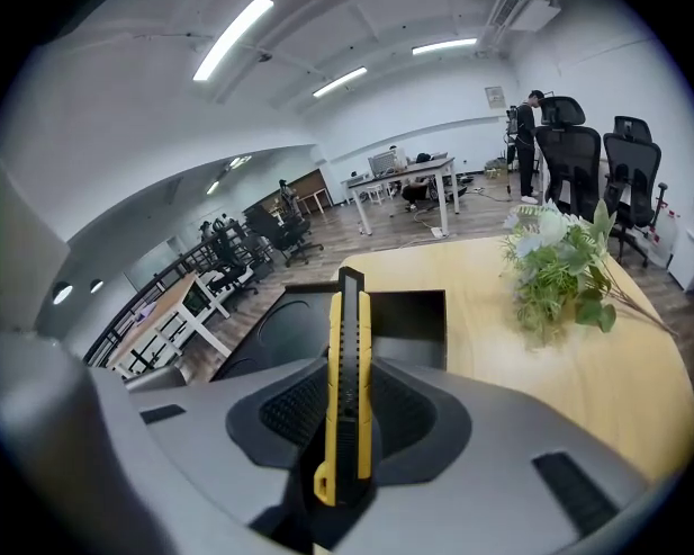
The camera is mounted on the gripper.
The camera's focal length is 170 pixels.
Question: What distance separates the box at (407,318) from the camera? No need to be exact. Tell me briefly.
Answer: The box at (407,318) sits 0.18 m from the camera.

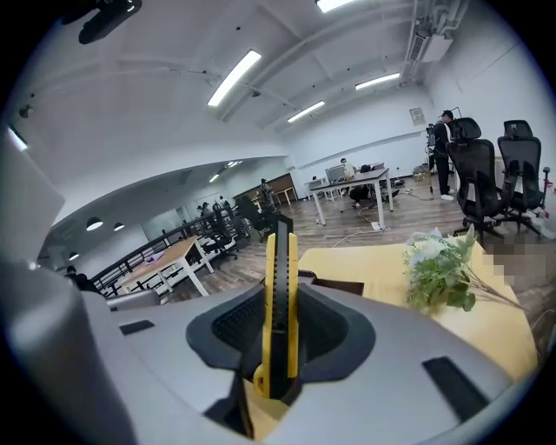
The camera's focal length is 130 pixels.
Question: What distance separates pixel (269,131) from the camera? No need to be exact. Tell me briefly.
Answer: Pixel (269,131) sits 4.52 m from the camera.

